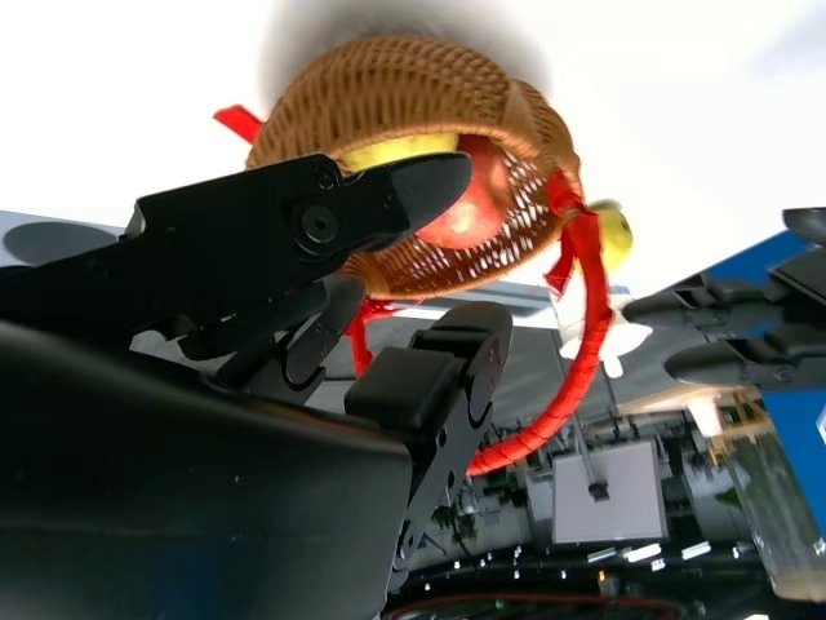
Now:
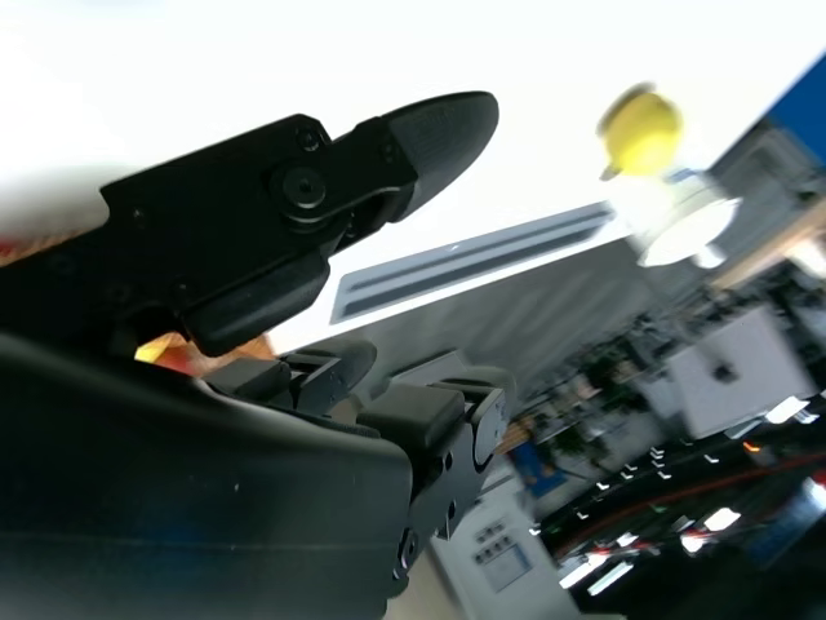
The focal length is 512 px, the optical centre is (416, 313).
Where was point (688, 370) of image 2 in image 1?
[568, 477]
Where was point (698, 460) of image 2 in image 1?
[550, 570]
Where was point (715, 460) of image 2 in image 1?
[564, 576]
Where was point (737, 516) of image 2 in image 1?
out of view
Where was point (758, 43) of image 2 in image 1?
[710, 211]
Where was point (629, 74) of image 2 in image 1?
[603, 188]
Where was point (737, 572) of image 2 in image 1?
out of view
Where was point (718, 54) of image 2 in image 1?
[677, 206]
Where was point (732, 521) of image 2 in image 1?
out of view
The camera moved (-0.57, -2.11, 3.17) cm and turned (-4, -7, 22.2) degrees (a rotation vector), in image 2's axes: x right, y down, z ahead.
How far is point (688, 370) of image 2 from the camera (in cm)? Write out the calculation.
In image 1: (568, 477)
Lens distortion: small
With the camera's turn undone = (568, 477) rotated by (4, 7, -22.2) degrees = (681, 363)
Shift in x = 681 - 688 = -7 px, too small to triangulate
Estimated depth: about 173.2 cm
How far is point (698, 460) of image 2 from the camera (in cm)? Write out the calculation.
In image 1: (550, 570)
Lens distortion: small
With the camera's turn undone = (550, 570) rotated by (4, 7, -22.2) degrees = (697, 457)
Shift in y = 457 - 460 = -3 px, too small to triangulate
Estimated depth: about 485.6 cm
